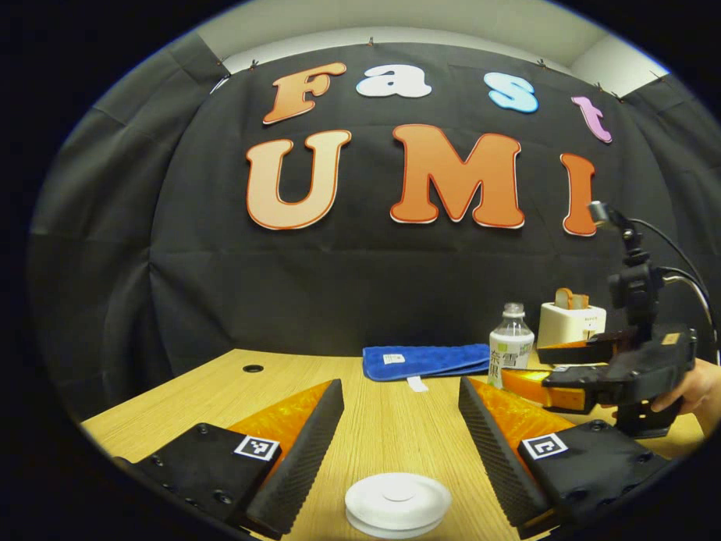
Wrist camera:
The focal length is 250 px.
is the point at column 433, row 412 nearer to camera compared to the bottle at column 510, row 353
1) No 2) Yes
1

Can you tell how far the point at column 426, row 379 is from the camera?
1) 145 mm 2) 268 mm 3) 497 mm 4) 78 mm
3

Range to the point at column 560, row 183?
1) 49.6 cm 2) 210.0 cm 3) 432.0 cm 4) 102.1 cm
1

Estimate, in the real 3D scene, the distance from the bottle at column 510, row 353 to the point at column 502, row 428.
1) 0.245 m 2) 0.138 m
1

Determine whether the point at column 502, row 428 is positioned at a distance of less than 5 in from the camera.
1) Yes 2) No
1

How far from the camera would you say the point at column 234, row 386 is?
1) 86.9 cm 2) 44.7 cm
2

